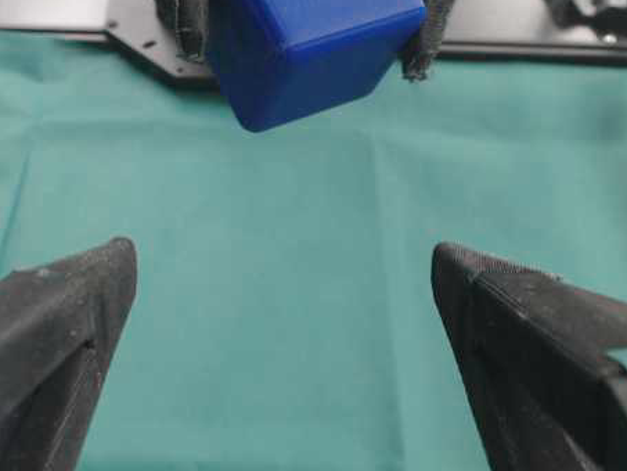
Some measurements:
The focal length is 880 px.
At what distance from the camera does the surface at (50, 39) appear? 65.5 centimetres.
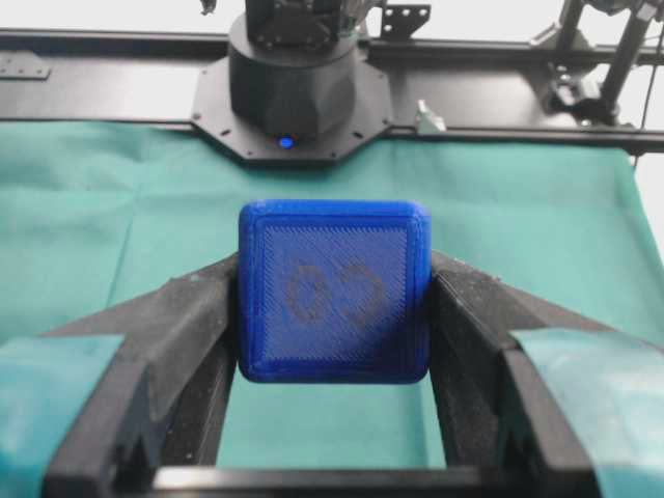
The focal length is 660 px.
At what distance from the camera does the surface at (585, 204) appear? 60.3 centimetres.
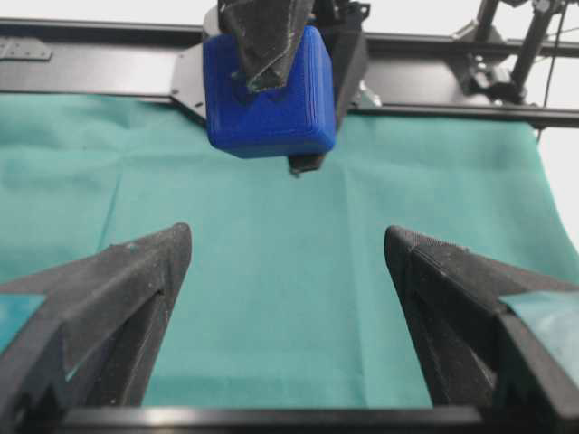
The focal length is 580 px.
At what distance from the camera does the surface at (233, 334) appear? 48.1 centimetres.
